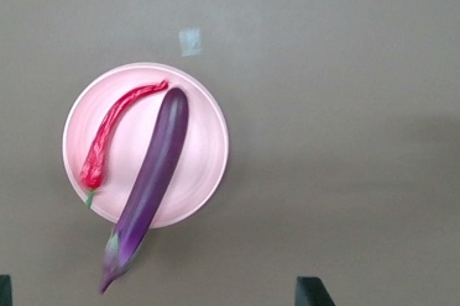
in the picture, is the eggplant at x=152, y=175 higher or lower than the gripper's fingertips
Higher.
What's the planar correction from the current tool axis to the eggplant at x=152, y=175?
Left by 1.1 inches, down by 2.1 inches.
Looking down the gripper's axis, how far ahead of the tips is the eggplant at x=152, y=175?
~15.3 inches.
